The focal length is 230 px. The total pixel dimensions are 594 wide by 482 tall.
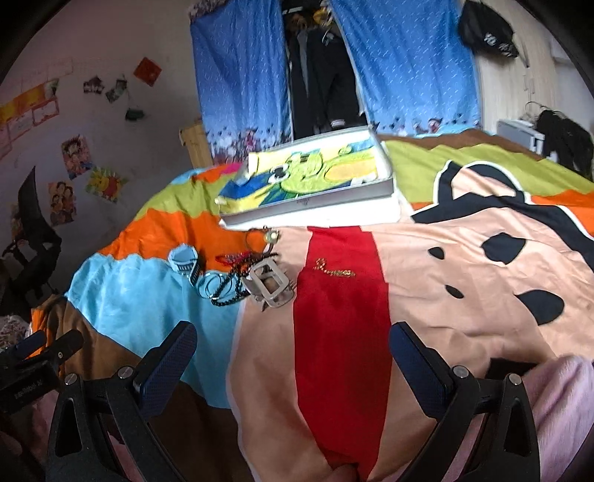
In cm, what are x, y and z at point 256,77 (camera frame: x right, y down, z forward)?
(-20.3, -99.1, 94.8)

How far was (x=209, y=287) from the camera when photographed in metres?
0.328

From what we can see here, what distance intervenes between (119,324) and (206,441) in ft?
0.729

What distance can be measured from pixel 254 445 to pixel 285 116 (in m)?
1.314

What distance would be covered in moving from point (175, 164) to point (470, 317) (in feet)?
8.961

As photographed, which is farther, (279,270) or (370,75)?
(370,75)

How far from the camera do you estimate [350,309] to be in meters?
0.248

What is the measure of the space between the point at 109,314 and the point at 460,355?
1.600 feet

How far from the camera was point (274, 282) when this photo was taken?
0.287 m

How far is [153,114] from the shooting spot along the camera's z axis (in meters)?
1.713

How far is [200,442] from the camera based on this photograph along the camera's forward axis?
6.08 inches

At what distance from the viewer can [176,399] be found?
0.622 ft

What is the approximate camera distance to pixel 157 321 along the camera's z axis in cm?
27.4

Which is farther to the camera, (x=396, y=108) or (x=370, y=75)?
(x=396, y=108)

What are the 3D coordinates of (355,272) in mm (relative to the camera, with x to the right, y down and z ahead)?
(88, 21, 316)

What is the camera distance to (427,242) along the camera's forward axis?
30.2 centimetres

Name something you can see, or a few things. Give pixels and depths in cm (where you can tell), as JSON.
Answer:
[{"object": "black bead bracelet", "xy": [232, 287]}, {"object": "white tray", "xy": [308, 205], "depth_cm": 39.7}, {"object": "thin gold chain", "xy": [334, 269]}]

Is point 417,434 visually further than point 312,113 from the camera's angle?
No
